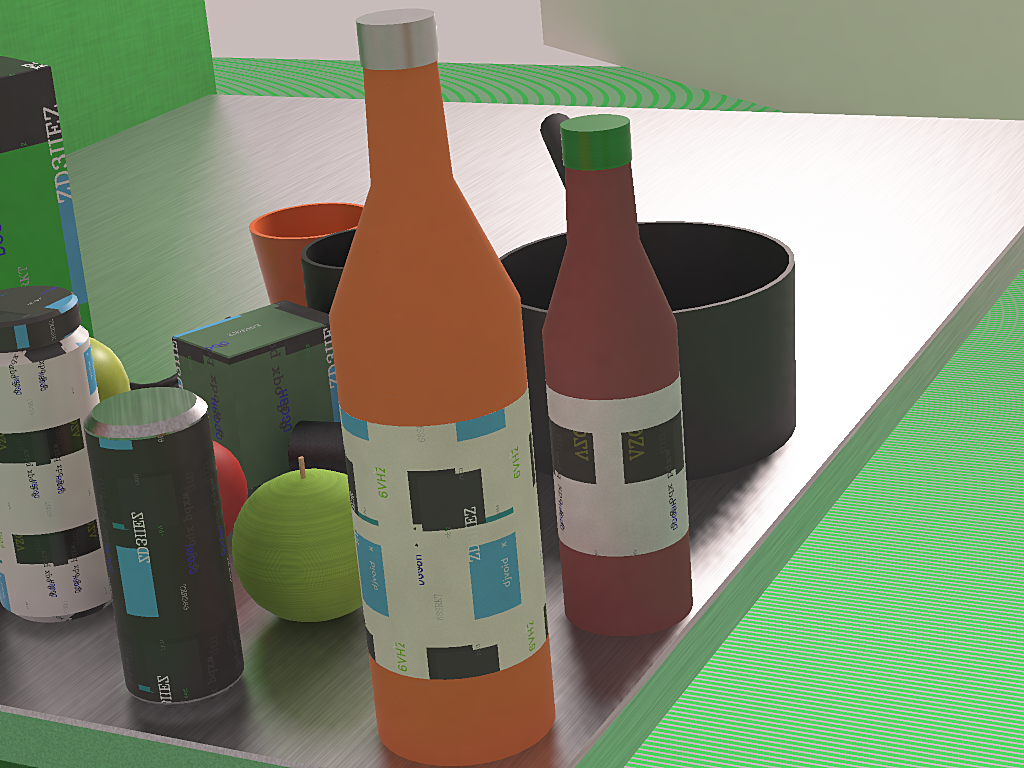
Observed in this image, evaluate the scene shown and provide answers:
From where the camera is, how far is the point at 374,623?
2.855 feet

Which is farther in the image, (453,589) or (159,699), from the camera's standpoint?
(159,699)

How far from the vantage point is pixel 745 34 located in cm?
532.6

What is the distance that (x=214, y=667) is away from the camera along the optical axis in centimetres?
93.6

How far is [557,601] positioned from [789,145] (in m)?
0.833

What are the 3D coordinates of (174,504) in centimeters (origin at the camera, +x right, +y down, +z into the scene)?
(-14.3, 5.1, 90.4)

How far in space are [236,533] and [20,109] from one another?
39.5 centimetres

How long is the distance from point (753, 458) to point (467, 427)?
350 millimetres

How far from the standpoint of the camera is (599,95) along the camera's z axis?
558.3 cm

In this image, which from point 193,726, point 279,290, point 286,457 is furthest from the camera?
point 279,290

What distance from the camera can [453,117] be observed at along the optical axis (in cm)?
194.7

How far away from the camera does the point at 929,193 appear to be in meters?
1.593

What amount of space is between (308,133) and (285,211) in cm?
57.1

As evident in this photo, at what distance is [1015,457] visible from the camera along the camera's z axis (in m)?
3.159

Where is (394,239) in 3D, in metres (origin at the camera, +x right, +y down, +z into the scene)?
(-0.045, -0.055, 0.812)

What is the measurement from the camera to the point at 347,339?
32.43 inches

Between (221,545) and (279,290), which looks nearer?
(221,545)
